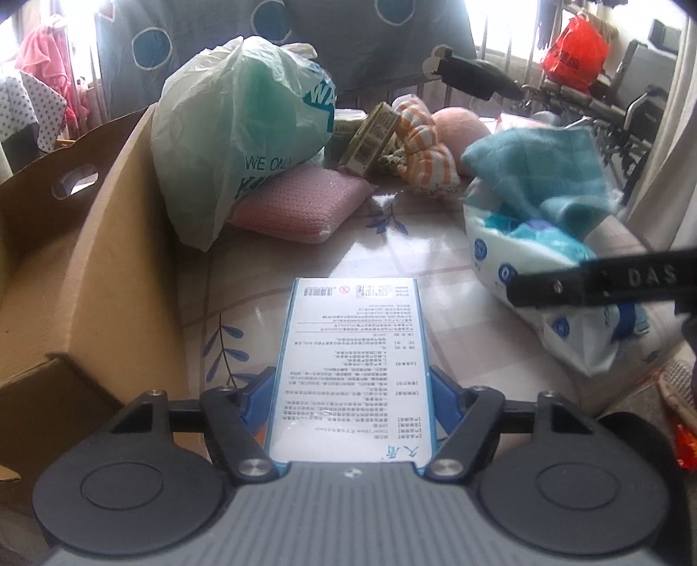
Question: closer to camera: the pale green plastic bag at pixel 244,139 or the pink knitted cushion at pixel 305,205?
Answer: pale green plastic bag

Question: the spot at pixel 196,75 vs the pink ball at pixel 462,126, which is further away
Answer: pink ball at pixel 462,126

Question: Can you tell me whether the table at pixel 418,257 or the brown cardboard box at pixel 100,270 is closer to the camera?
Answer: brown cardboard box

Question: I want the one farther from the camera, the small gold carton at pixel 370,137 or the spot at pixel 85,334.
Answer: small gold carton at pixel 370,137

Question: Given 10 cm, is the orange striped cloth at pixel 425,153 nearer the camera than that? Answer yes or no.
Answer: no

Question: I need to know if the spot at pixel 153,214 is closer than 30 cm to the camera. Answer yes or no.
Answer: yes

Question: Check which of the spot at pixel 350,85 and the spot at pixel 108,362 is farther from the camera.
Answer: spot at pixel 350,85

Question: How far into the scene is the spot at pixel 271,267, counting from the camera? Report lengths in centimetres.
Answer: 24.5

